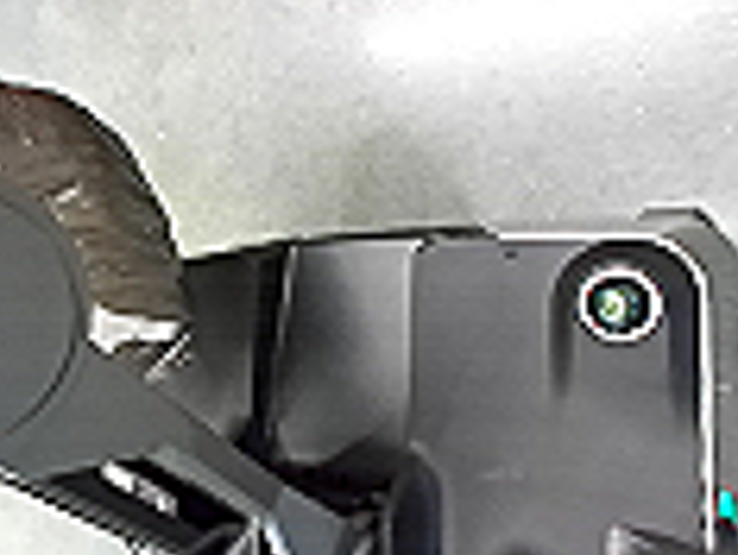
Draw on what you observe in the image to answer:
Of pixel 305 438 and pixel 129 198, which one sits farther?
pixel 305 438

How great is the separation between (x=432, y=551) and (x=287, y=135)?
26.49 inches

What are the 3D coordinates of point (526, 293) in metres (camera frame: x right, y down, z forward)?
(0.126, 0.013, 0.457)

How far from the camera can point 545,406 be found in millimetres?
440

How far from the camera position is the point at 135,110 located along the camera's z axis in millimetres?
1142

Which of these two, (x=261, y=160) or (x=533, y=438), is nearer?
(x=533, y=438)

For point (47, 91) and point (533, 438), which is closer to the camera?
point (533, 438)

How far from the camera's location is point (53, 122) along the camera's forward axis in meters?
0.48

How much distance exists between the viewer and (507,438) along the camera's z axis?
0.45 m

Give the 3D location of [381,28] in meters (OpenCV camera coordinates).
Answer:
(0.018, -0.362, 0.831)

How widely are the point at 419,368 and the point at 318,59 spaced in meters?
0.59

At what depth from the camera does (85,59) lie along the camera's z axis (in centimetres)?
123.2

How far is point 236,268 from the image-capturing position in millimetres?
642

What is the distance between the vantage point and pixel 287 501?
41.5 cm

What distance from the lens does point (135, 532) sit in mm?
350

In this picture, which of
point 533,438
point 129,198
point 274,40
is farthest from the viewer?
point 274,40

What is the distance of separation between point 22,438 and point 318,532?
244 millimetres

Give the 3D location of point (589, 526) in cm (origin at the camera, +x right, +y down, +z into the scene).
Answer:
(16.2, 18.3, 41.8)

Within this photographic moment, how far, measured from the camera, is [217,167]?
1018 millimetres

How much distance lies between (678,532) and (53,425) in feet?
1.29

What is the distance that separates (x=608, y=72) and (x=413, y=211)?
295mm

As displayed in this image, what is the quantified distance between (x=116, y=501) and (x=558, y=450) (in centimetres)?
31.1

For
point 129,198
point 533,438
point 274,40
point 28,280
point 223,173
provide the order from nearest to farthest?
point 28,280, point 533,438, point 129,198, point 274,40, point 223,173
